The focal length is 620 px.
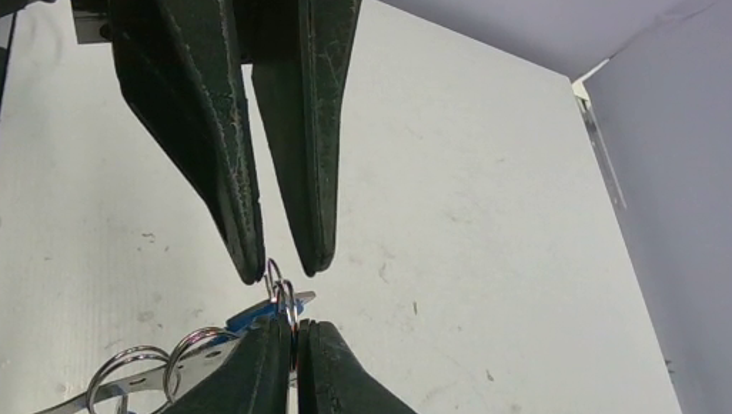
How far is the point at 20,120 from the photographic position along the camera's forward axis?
1.384ft

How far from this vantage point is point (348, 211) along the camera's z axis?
21.99 inches

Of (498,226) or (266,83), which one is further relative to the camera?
(498,226)

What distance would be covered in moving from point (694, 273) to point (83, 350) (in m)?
0.697

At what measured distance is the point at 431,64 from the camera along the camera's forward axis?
75.3 cm

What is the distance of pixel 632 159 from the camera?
0.878 m

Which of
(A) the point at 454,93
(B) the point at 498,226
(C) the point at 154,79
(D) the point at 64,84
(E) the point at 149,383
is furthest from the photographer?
(A) the point at 454,93

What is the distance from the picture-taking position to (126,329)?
0.390 m

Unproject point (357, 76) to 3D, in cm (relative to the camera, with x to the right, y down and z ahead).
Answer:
(-1.1, -13.5, 66.3)

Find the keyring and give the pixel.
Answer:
(277, 280)

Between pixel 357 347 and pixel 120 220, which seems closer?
pixel 120 220

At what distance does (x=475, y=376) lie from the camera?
548 mm

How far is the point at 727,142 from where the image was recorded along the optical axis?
0.773 m

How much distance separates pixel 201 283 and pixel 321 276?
106mm

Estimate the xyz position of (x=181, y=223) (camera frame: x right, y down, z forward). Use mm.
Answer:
(-138, 12, 455)

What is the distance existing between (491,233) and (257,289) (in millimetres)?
290

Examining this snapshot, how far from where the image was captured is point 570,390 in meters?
0.609

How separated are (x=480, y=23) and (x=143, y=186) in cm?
54.7
